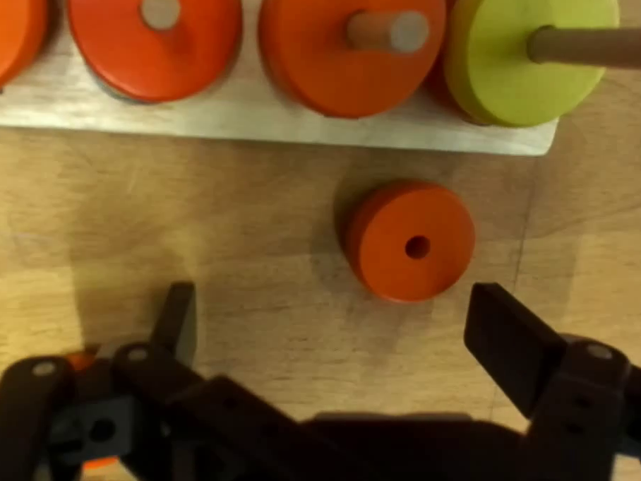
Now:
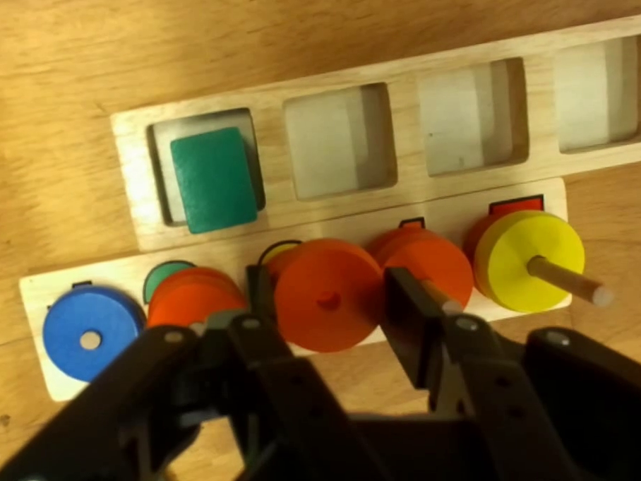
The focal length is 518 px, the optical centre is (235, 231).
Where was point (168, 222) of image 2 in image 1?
out of view
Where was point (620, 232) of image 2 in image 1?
[634, 75]
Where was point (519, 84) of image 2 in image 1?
out of view
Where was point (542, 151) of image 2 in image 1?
out of view
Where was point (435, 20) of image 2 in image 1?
out of view
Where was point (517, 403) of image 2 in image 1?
on the gripper
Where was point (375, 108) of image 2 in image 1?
out of view
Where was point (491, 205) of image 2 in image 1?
out of view
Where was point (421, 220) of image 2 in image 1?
out of view
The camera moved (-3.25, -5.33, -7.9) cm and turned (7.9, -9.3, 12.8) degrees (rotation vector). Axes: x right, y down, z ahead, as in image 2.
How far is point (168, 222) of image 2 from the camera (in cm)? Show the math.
In image 1: out of view, so can't triangulate
Estimated depth ≈ 20.0 cm
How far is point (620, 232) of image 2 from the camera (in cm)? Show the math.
In image 1: (634, 75)
Lens distortion: small
With the camera's turn undone = (634, 75) rotated by (-7.9, 9.3, -12.8) degrees = (719, 32)
Parallax in y = 32 - 232 = -200 px
Pixels from centre = 32 - 231 = -199 px
Depth = (focal length · move down - pixels from centre · move ahead) / parallax = (518 · (-5.33) - (-199) · (-7.9)) / (-200) = (-2760.94 - 1572.1) / (-200) = -4333.04 / (-200) = 21.7 cm
